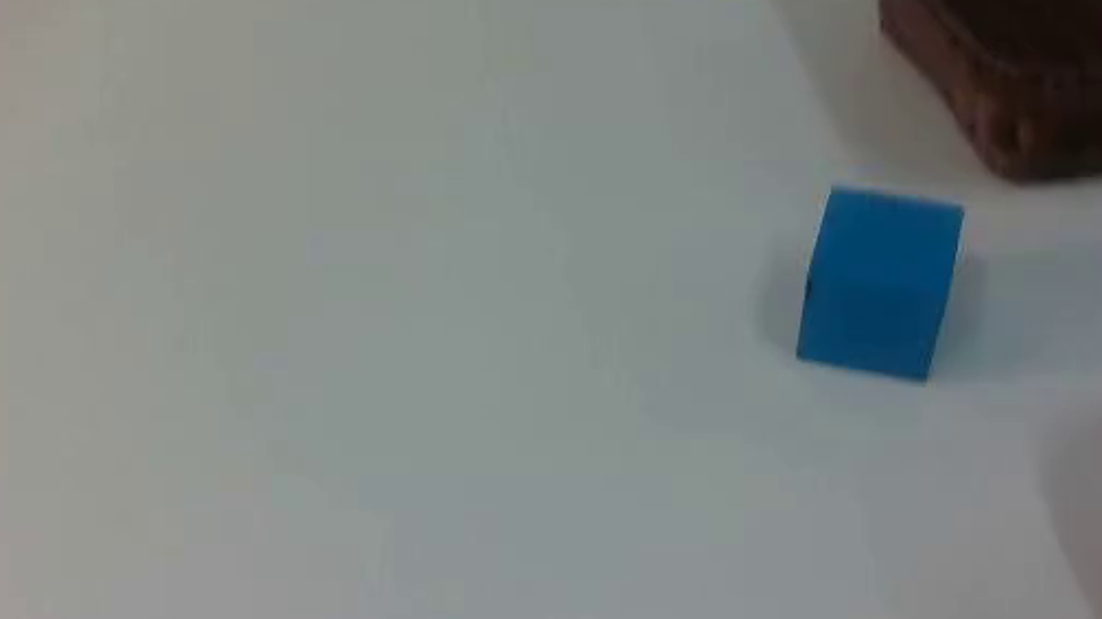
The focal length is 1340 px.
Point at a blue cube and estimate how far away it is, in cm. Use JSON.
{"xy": [888, 248], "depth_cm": 50.0}
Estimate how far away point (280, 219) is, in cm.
61.7
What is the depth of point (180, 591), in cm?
48.6
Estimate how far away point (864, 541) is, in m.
0.474
